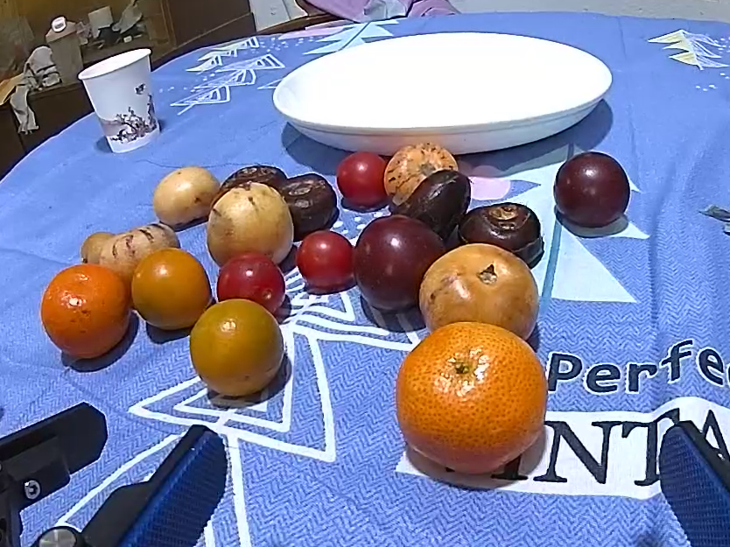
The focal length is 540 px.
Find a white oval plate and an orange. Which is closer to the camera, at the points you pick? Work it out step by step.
White oval plate: at (467, 92), depth ≈ 42.7 cm
Orange: at (473, 389), depth ≈ 14.8 cm
Compare the depths: 14.8 < 42.7
Closer to the camera: orange
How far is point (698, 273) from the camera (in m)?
0.231
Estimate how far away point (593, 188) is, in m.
0.255
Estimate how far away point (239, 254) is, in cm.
23.7
